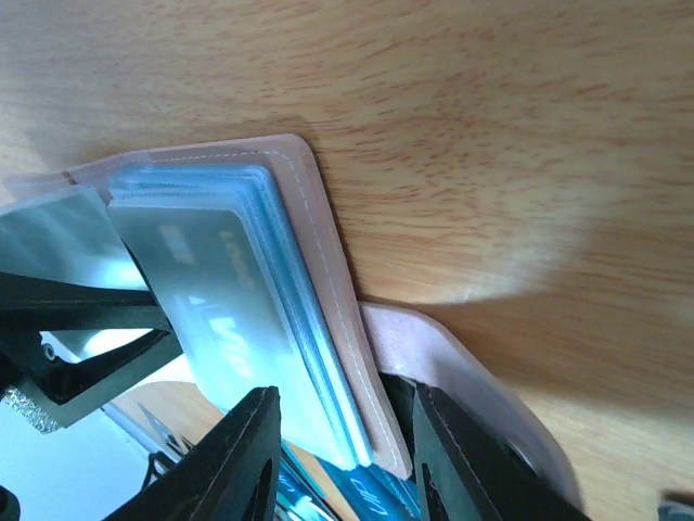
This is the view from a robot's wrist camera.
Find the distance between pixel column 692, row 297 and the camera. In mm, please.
Its depth is about 55 millimetres.

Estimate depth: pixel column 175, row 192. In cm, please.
Approximately 10.0 centimetres.

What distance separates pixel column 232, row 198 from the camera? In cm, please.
It's roughly 8.5 centimetres from the lens.

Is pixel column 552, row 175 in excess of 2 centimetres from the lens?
Yep

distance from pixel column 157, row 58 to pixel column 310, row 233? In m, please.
Around 0.052 metres, point to point.

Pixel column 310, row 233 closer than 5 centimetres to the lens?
Nope

